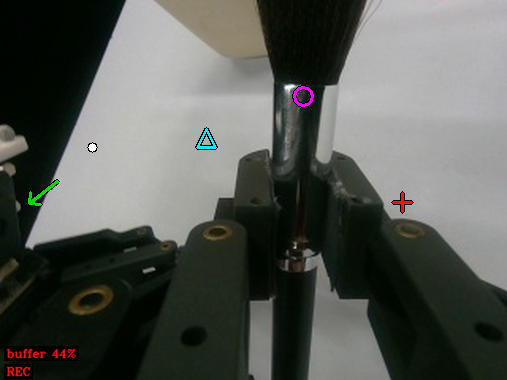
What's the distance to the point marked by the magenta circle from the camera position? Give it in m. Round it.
Roughly 0.08 metres from the viewpoint.
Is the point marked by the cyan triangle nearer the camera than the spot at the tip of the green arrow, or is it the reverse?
The point marked by the cyan triangle, by the look of it.
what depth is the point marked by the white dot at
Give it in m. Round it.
It's roughly 0.40 metres from the lens.
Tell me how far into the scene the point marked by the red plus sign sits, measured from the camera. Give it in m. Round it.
About 0.16 metres from the camera.
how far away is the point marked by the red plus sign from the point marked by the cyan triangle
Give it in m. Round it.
approx 0.16 metres
